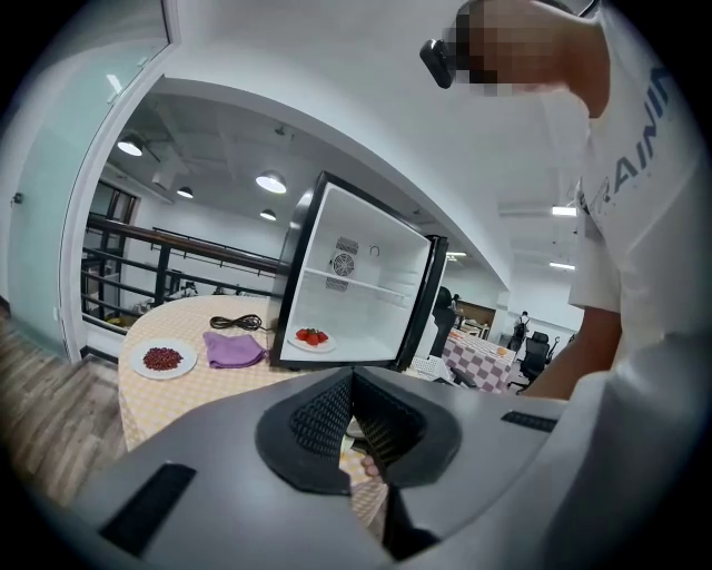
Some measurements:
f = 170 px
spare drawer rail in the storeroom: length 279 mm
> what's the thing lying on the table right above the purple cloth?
It's a bundled black cable.
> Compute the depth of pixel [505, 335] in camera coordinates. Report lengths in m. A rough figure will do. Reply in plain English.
4.1 meters.
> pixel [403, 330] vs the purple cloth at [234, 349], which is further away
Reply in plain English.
It's pixel [403, 330].
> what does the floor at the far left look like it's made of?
wood or wood-look planks
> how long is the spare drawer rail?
279 mm
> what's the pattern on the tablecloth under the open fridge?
yellow and white checks
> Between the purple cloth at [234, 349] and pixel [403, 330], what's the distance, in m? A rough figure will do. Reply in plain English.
It's about 0.5 meters.
